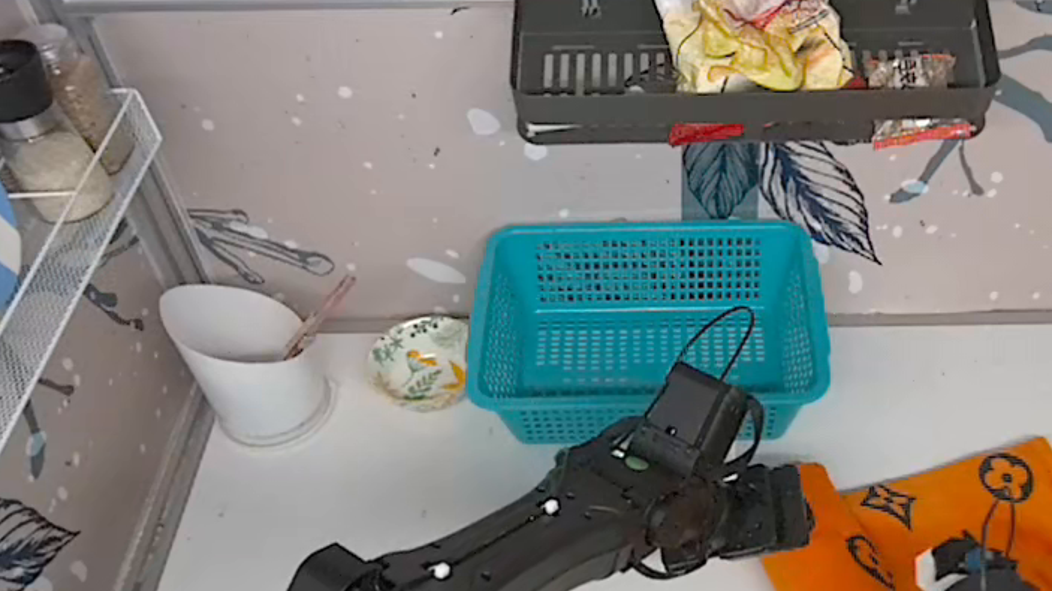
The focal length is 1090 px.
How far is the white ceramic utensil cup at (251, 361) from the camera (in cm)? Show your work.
True size ≈ 16.6 cm
Edge pixels: (212, 286), (290, 436)
Size in the image = √((290 − 212)² + (436 − 286)²) = 169 px
Depth = focal length × true size / size in the image = 1090 × 16.6 / 169 = 107.1 cm
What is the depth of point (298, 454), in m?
1.128
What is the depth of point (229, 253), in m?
1.214
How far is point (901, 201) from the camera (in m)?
1.188
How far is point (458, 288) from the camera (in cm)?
124.3
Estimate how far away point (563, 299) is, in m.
1.236
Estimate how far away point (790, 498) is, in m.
0.854
